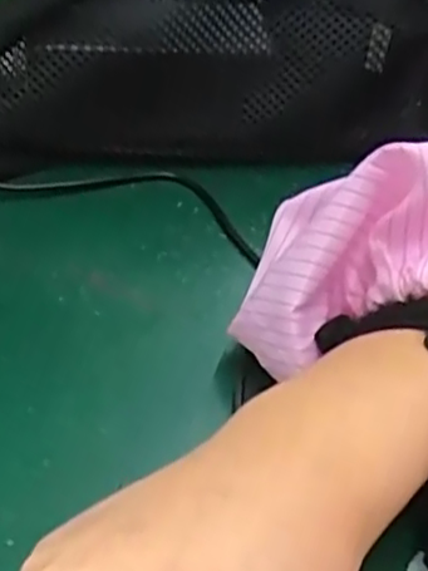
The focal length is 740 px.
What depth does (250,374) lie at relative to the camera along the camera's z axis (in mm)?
294

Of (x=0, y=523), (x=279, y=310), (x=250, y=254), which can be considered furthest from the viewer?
(x=250, y=254)

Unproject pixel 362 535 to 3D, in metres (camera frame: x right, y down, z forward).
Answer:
(0.036, 0.061, 0.179)

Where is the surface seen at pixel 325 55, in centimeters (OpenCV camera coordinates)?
(5.4, -11.4, 39.6)

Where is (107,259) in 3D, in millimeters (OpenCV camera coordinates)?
(-50, -12, 340)

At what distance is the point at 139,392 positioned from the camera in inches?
11.26

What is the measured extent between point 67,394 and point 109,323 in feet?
0.14

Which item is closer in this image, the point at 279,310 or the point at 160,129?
the point at 279,310

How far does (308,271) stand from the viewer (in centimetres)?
26.8

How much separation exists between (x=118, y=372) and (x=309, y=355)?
0.250 ft

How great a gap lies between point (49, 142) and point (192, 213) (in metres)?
0.08

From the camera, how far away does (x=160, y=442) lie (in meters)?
0.27

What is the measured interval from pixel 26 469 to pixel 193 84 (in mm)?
223

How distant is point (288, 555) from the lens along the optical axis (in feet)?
0.53

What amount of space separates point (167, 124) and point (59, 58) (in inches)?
2.54

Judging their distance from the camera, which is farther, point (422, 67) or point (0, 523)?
point (422, 67)

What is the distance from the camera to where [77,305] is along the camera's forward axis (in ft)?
1.04

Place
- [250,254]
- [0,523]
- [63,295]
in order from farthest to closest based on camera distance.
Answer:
[250,254]
[63,295]
[0,523]

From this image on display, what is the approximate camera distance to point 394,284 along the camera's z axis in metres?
0.27

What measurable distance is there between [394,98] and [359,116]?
2.0cm

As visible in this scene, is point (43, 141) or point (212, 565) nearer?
point (212, 565)

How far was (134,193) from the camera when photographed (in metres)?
0.38

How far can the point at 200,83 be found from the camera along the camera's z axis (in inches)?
15.35
